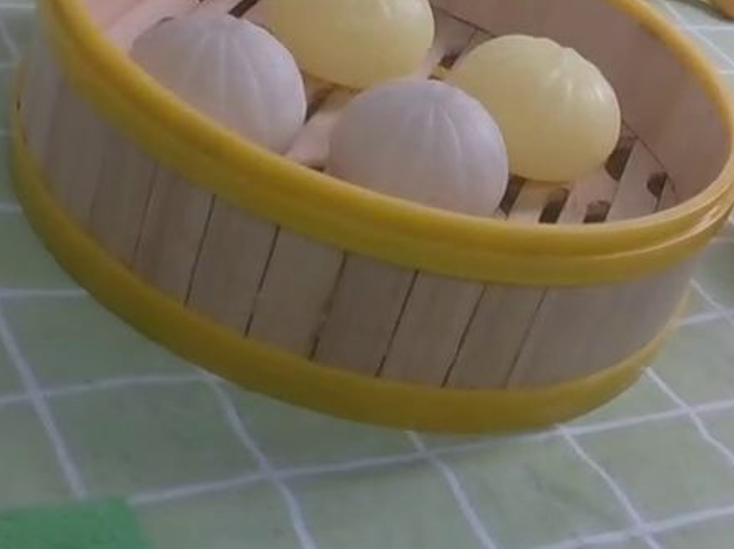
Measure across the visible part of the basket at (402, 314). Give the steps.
True size ≈ 19.0 cm
Edges: (35, 36), (691, 267)
Size in the image = √((691 − 35)² + (267 − 36)²) = 695 px
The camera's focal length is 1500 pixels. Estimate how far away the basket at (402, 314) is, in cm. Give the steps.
Distance = focal length × true size ÷ size in the image = 1500 × 19.0 ÷ 695 = 41.0 cm
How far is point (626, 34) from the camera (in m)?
0.512
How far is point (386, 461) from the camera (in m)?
0.389
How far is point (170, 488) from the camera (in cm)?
35.9
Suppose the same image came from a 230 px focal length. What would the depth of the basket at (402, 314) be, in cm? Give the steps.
Distance = focal length × true size ÷ size in the image = 230 × 19.0 ÷ 695 = 6.3 cm
